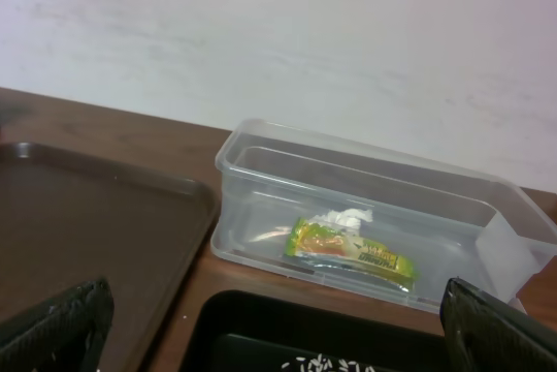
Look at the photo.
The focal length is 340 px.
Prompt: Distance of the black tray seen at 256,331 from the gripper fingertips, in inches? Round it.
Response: Around 7 in, I'd say.

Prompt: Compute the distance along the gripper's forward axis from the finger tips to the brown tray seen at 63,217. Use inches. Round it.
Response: The brown tray seen at 63,217: 9 in.

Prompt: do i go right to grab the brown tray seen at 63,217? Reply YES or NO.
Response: NO.

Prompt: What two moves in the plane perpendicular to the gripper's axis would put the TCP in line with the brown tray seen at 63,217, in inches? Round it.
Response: Move the gripper 9 in to the left and 4 in down.

